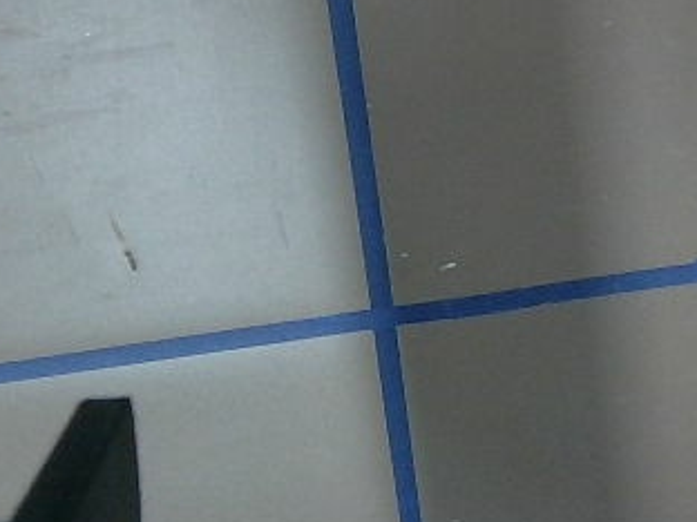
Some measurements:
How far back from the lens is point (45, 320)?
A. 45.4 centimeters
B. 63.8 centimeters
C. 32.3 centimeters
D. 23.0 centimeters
A

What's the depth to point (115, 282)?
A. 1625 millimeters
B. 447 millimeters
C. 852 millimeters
B

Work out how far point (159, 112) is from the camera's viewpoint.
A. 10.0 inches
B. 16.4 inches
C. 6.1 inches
B

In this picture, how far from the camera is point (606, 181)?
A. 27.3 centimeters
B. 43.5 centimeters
B

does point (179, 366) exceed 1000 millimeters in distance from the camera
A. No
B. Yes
A

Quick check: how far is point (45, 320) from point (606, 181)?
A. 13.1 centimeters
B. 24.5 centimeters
B

